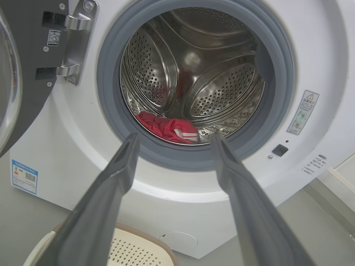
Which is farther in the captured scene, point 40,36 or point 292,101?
point 292,101

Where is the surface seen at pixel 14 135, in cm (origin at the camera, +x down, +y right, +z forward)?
(0.4, -24.6, 27.0)

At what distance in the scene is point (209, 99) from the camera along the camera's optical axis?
2.398ft

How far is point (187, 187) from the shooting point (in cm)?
44.4

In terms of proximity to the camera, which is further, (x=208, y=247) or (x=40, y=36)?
(x=208, y=247)

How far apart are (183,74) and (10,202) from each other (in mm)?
653

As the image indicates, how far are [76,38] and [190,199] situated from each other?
397mm

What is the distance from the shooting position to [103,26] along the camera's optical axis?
0.917 feet

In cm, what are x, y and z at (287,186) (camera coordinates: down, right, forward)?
(11.3, 23.0, 38.5)

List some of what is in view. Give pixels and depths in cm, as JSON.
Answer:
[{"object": "clothes", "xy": [168, 127], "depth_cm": 52.4}]

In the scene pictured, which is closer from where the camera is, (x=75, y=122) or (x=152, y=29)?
(x=75, y=122)

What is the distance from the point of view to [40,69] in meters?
0.249

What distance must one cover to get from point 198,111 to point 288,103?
46.1cm

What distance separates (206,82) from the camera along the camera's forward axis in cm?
69.2

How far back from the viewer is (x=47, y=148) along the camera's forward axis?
1.301 feet

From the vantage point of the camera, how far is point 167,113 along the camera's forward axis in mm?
768

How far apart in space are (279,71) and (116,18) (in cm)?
26.5

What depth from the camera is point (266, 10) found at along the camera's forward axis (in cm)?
24.6
